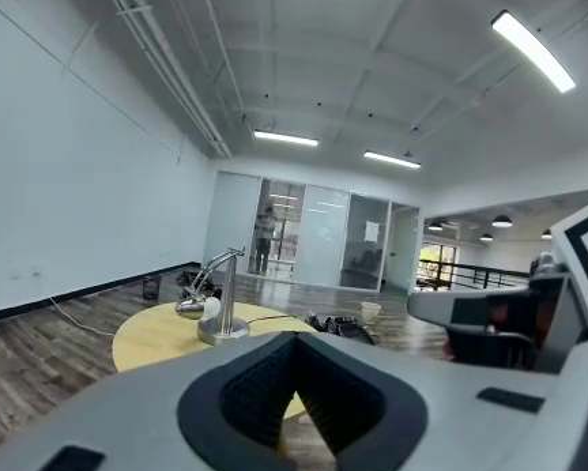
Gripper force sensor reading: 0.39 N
(1) If I'm looking through this camera, how far away is the spot at [132, 247]? (Unit: feet) Leave out the unit.
Solution: 8.3
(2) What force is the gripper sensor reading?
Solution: 0.39 N
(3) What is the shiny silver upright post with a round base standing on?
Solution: The round yellow table
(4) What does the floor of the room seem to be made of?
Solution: The floor seems to be made of wood or wood-look planks.
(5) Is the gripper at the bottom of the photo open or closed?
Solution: It looks closed
